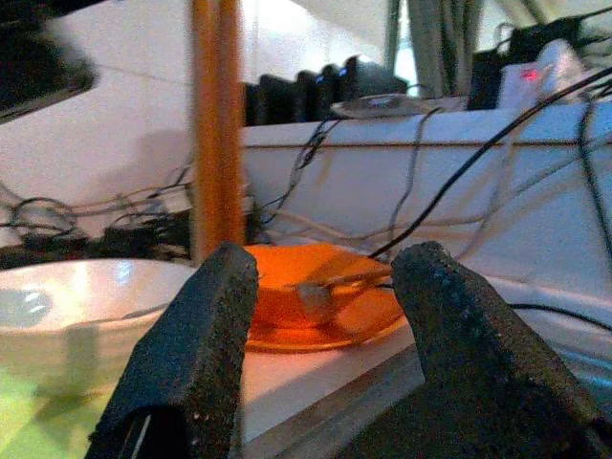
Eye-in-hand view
Measure the orange bowl at pixel (295,297) to pixel (1,341), straight line.
=> 0.191 m
In terms of distance from the camera, by what margin does the orange bowl at pixel (295,297) exceed pixel (448,333)?
=> 0.239 m
How far away does pixel (393,404) sit from the point where this was shot?
=> 0.270 m
What's the distance to pixel (1,341) from the camera position?
=> 0.186 m
What distance separates pixel (86,376) from the camera?
=> 0.216 m
is pixel (8,362) nearer to camera compared to pixel (232,290)
Write 1 for yes and 0 for no.
=> 0
Can you measure pixel (8,362) to pixel (232,290)?
=> 0.189 m
What's the 3D distance pixel (448,333) to pixel (393,404)?
=> 0.223 m
